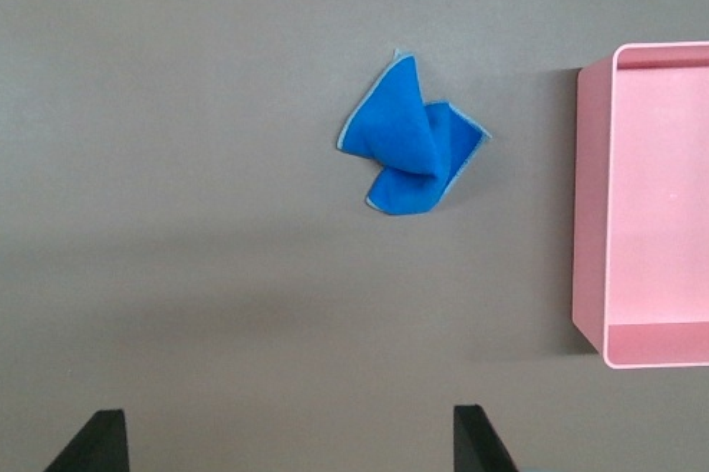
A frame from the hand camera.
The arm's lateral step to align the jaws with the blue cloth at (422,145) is 10.8 centimeters right.
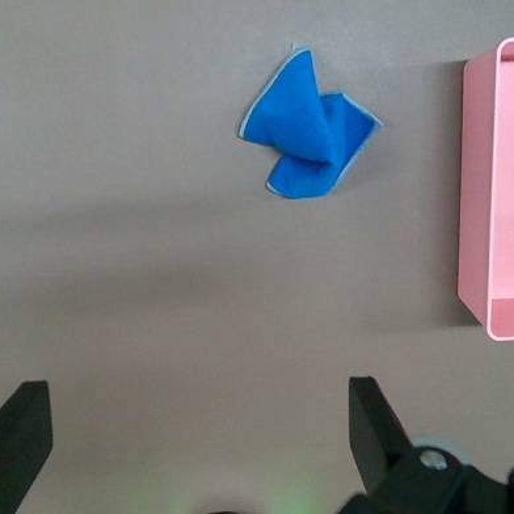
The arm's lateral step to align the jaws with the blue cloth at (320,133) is 10.6 centimeters right.
